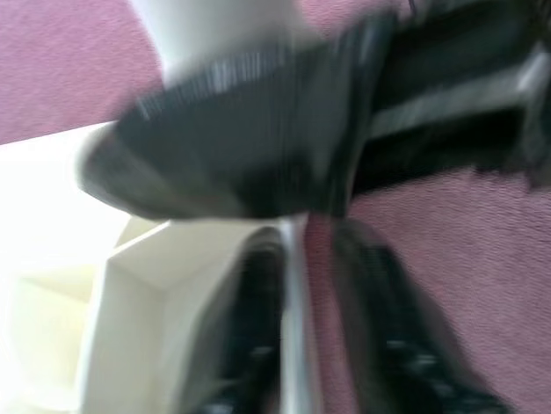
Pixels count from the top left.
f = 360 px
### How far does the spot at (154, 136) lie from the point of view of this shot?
6.6 cm

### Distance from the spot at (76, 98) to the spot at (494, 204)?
21.1 cm

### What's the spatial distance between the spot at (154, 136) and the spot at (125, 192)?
1.7 cm

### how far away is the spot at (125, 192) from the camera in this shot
7.7 cm

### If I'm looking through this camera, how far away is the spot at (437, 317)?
6.5 cm

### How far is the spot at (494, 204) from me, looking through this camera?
13.4 cm

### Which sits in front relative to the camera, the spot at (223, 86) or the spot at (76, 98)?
the spot at (223, 86)

